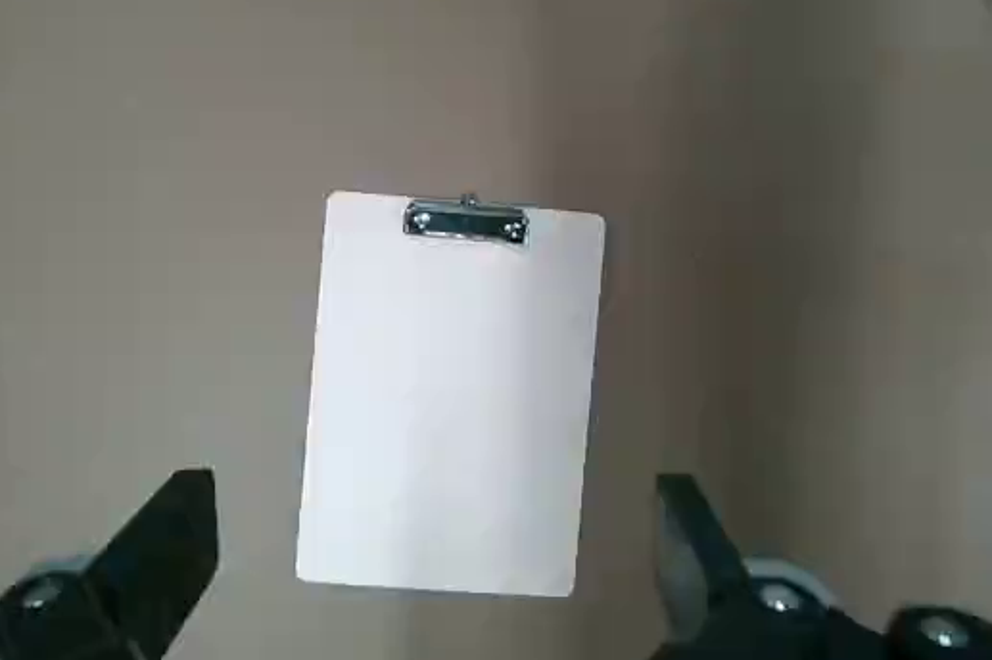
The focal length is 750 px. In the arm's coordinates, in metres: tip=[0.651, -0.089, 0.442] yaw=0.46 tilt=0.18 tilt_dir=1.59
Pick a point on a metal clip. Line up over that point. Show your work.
Metal clip: pixel (472, 221)
Where the gripper would land: (436, 326)
Gap right in the picture: about 0.029 m
Gap up in the picture: about 0.083 m
Picture right, in the arm's axes = (cos(yaw), sin(yaw)) = (cos(0.46), sin(0.46)) = (0.896, 0.444)
Picture up, in the arm's axes = (-sin(yaw), cos(yaw)) = (-0.444, 0.896)
Move = gap right * picture right + gap up * picture up = 0.029 * (0.896, 0.444) + 0.083 * (-0.444, 0.896) = (-0.011, 0.087) m
Goal = tip + move = (0.651, -0.089) + (-0.011, 0.087) = (0.640, -0.002) m
Length of the move = sqrt((-0.011)^2 + 0.087^2) = 0.088 m
Lined up before the move (within 0.02 m)? 0.088 >= 0.02, so no
